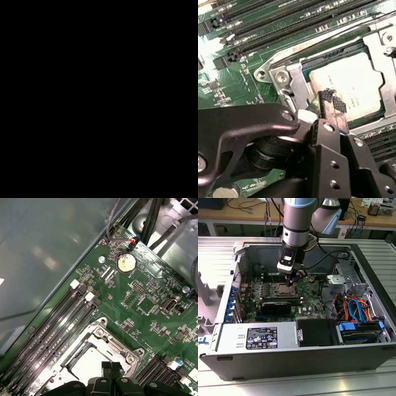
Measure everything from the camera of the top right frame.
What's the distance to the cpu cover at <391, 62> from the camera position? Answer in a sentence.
Along the camera's viewing axis, the cpu cover at <391, 62> is 17.1 cm out.
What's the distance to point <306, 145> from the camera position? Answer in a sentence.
Along the camera's viewing axis, point <306, 145> is 11.7 cm out.
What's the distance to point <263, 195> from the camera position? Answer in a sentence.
Along the camera's viewing axis, point <263, 195> is 7.9 cm out.
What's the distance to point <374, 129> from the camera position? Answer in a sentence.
Along the camera's viewing axis, point <374, 129> is 19.8 cm out.
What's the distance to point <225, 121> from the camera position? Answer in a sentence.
Along the camera's viewing axis, point <225, 121> is 9.6 cm out.
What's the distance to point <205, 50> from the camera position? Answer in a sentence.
Along the camera's viewing axis, point <205, 50> is 17.5 cm out.
